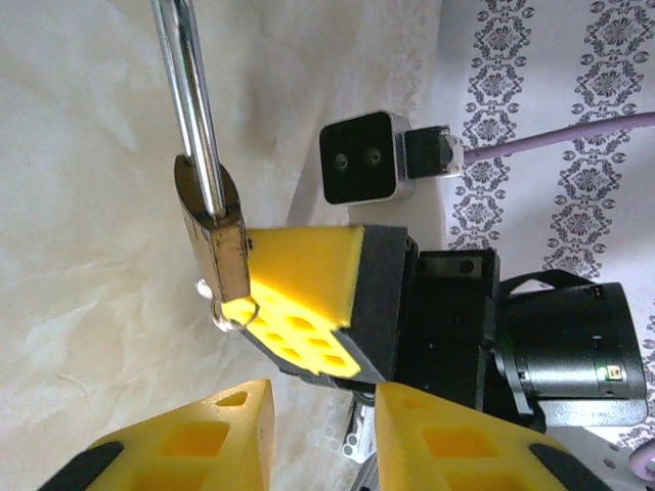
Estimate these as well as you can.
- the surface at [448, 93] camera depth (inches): 23
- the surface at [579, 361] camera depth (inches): 7
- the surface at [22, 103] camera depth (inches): 4
